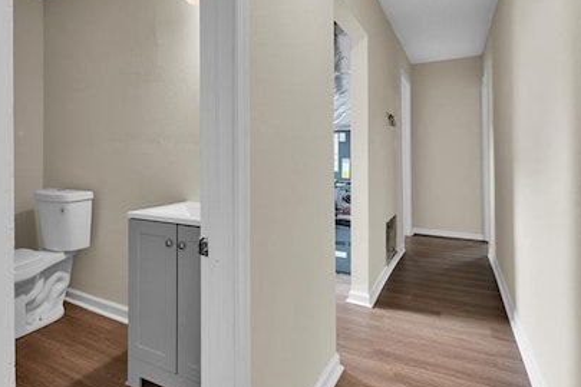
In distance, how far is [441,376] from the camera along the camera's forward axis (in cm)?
222

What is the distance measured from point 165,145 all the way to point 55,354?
4.30ft

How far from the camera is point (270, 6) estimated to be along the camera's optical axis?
1293 millimetres

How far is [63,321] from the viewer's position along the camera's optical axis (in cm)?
254

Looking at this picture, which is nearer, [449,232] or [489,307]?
[489,307]

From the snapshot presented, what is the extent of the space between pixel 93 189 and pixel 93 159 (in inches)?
8.3

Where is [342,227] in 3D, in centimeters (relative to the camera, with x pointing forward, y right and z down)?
(416, 50, 32)

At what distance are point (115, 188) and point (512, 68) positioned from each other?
270cm

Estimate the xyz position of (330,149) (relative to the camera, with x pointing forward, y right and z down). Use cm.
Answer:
(206, 20, -23)

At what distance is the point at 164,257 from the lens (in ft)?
5.74

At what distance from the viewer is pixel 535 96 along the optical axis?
1973 mm

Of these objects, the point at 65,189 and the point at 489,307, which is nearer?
the point at 65,189

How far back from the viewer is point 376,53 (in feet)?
10.4

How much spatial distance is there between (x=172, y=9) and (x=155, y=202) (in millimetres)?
1205

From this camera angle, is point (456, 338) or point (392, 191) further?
point (392, 191)

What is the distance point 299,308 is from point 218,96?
37.6 inches

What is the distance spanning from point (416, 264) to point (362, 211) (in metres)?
1.55

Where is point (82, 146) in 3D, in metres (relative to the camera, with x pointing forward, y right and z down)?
(2.66, -1.50, -0.34)

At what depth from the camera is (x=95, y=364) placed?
6.81ft

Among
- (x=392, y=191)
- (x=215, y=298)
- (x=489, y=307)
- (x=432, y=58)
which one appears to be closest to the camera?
(x=215, y=298)

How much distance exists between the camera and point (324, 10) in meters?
1.86

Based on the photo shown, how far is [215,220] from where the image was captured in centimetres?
116

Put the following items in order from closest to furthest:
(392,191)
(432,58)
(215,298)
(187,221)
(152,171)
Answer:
(215,298), (187,221), (152,171), (392,191), (432,58)
